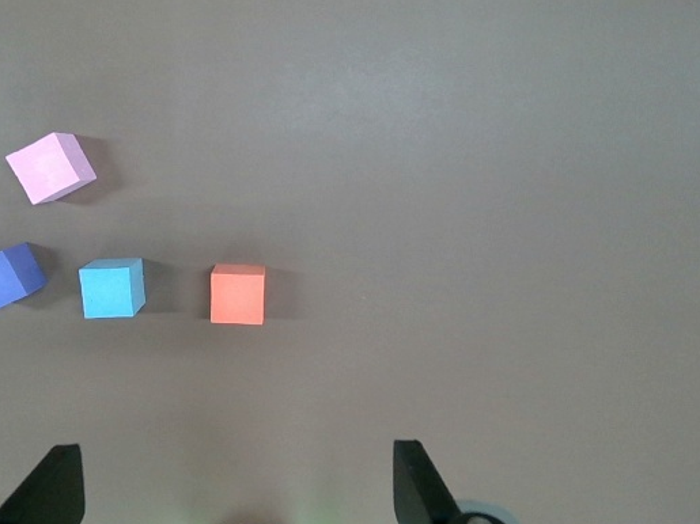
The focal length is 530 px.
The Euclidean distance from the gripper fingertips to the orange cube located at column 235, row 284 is 45 cm.
